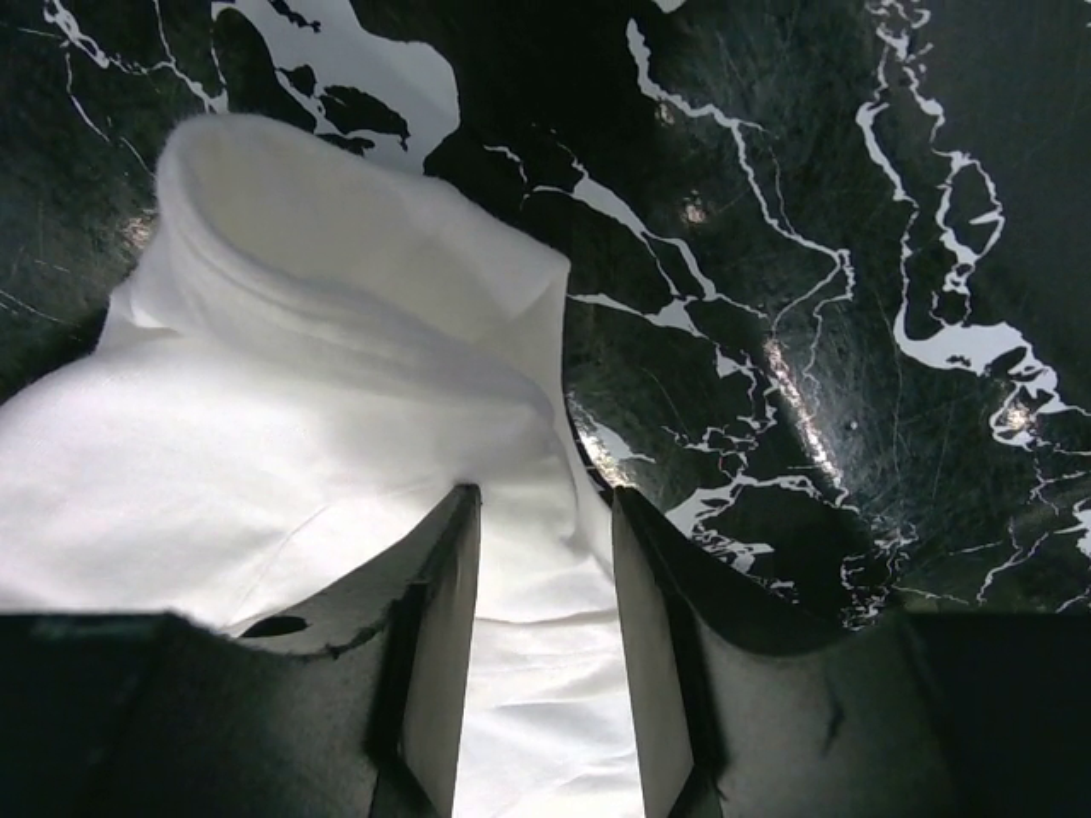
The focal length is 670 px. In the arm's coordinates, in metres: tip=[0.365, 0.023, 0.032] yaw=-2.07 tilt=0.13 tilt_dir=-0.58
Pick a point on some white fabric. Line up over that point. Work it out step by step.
White fabric: at (328, 350)
Where the gripper would land: (544, 482)
Gap right in the picture: about -0.041 m
Gap up in the picture: about 0.038 m
Picture right, in the arm's axes = (cos(yaw), sin(yaw)) = (cos(-2.07), sin(-2.07)) = (-0.479, -0.878)
Picture up, in the arm's axes = (-sin(yaw), cos(yaw)) = (0.878, -0.479)
Move = gap right * picture right + gap up * picture up = -0.041 * (-0.479, -0.878) + 0.038 * (0.878, -0.479) = (0.053, 0.018) m
New position = tip + move = (0.365, 0.023) + (0.053, 0.018) = (0.418, 0.041) m
Distance to move = sqrt(0.053^2 + 0.018^2) = 0.056 m
Lined up before moving (within 0.02 m)? 0.056 >= 0.02, so no
